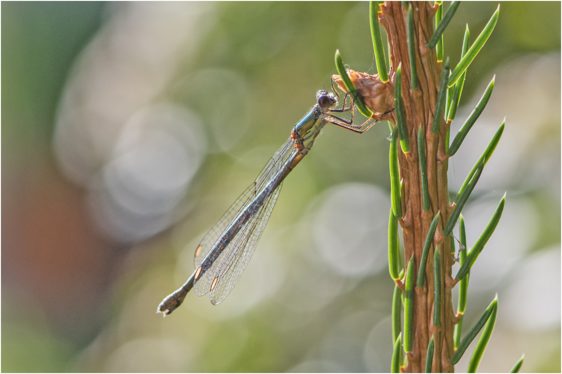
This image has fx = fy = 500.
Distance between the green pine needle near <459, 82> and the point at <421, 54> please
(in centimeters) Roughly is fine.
1 cm.
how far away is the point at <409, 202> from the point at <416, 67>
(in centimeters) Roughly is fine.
2 cm.
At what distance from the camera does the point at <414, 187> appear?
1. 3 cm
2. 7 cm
2.
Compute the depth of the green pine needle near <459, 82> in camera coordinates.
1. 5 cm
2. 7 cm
2.
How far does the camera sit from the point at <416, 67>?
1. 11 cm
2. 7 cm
2.
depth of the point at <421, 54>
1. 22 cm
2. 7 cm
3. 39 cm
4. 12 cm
2.
